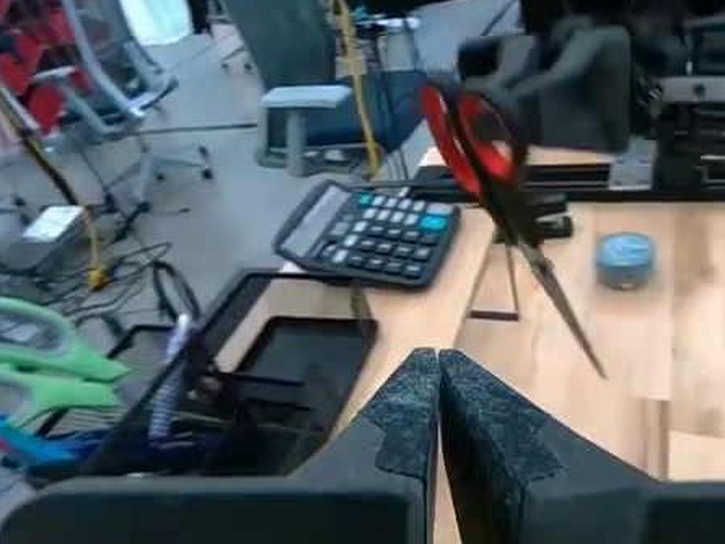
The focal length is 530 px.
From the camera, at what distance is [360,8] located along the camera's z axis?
1149mm

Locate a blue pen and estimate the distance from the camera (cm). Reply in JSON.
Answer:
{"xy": [173, 377], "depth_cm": 31.1}

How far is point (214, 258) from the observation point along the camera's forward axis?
2.292m

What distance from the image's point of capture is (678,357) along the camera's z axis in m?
0.482

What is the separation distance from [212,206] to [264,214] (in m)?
0.383

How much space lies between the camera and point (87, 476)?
10.25 inches

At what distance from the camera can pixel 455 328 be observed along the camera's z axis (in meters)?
0.393

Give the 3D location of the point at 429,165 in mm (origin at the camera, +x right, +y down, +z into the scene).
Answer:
(113, -178, 884)

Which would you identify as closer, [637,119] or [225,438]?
[637,119]

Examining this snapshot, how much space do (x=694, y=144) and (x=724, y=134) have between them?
1.3 centimetres

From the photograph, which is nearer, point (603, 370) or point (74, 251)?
point (603, 370)

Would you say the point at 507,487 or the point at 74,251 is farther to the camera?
the point at 74,251

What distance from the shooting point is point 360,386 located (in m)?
0.374

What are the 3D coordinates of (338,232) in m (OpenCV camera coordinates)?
(-0.022, -0.037, 0.493)

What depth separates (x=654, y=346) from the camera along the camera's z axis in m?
0.499

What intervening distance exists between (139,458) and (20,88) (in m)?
3.412

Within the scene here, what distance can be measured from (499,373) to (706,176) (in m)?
0.408

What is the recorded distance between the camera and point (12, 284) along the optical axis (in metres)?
2.512
